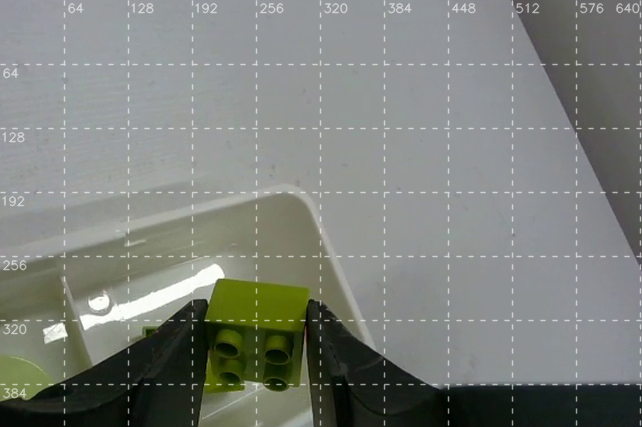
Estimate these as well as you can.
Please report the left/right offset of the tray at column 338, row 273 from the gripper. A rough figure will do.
Right 3 cm
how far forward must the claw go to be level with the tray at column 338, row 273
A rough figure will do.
4 cm
